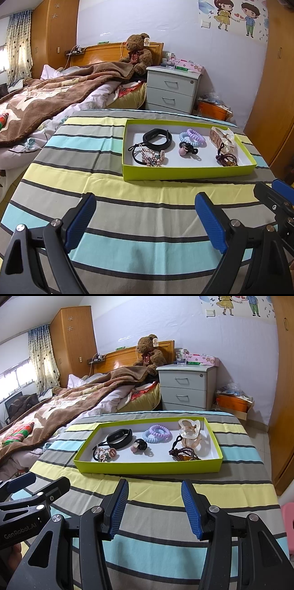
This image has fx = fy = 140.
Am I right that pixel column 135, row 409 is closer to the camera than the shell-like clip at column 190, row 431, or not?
no
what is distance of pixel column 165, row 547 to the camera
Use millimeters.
135
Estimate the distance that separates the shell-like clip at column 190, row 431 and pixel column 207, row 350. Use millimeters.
1271
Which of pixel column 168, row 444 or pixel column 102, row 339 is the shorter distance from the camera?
pixel column 168, row 444
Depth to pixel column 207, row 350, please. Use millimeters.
1041
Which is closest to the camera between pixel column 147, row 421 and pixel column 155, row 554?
pixel column 155, row 554
